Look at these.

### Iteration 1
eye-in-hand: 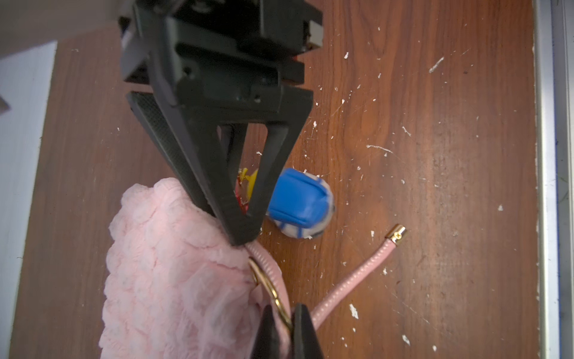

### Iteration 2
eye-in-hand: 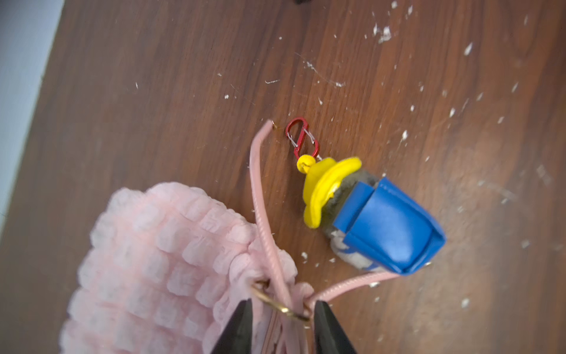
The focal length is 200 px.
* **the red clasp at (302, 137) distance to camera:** 18.0 cm
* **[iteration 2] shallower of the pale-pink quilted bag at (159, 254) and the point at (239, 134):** the pale-pink quilted bag at (159, 254)
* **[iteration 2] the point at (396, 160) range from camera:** 15.8 cm
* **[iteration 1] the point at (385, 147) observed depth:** 19.9 cm
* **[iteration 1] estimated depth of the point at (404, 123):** 19.6 cm
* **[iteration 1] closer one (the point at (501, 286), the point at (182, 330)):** the point at (182, 330)
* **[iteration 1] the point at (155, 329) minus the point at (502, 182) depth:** -6.2 cm
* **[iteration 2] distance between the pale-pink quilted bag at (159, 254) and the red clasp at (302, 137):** 13.9 cm
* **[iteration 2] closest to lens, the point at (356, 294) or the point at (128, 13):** the point at (356, 294)
